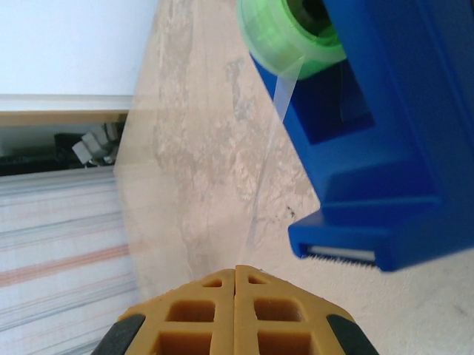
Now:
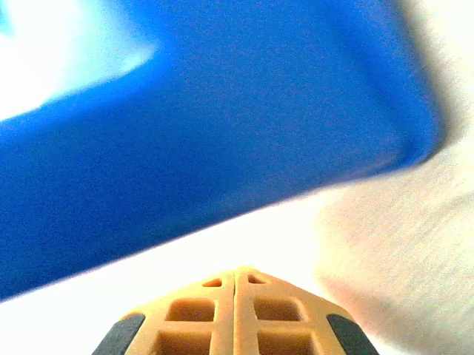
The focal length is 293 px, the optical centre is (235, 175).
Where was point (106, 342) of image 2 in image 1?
on the gripper
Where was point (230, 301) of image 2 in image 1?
moved
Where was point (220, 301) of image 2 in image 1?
moved
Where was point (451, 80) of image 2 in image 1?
out of view
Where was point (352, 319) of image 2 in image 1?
on the gripper
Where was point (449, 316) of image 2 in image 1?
out of view
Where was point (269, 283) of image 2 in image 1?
moved
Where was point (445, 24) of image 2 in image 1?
out of view
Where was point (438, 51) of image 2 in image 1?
out of view
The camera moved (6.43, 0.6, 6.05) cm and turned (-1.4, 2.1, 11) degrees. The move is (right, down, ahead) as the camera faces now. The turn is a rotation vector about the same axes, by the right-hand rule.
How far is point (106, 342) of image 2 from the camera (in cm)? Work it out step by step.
Same point in image 1: it moves with the camera, so can't triangulate
Depth by eye ~ 5.5 cm
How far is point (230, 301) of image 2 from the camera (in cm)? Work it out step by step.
Same point in image 1: it moved, so can't triangulate
Depth by eye ~ 7.0 cm
